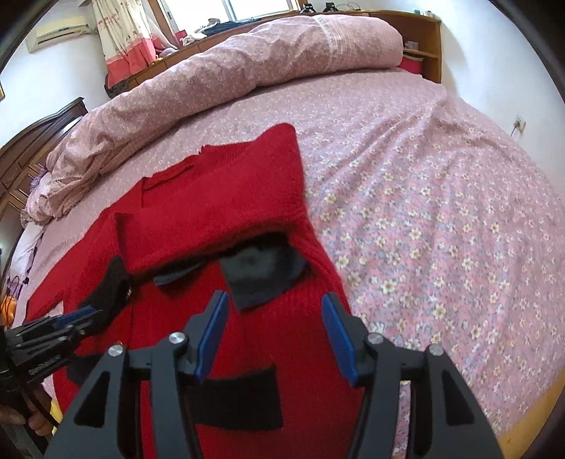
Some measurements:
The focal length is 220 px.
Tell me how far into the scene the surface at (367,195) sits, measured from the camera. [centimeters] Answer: 18.6
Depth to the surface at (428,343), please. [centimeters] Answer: 10.6
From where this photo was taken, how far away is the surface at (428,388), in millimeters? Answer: 47
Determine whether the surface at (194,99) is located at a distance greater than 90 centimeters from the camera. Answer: No.
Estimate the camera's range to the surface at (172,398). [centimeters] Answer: 4.7
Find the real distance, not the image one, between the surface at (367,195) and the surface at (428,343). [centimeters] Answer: 13.9
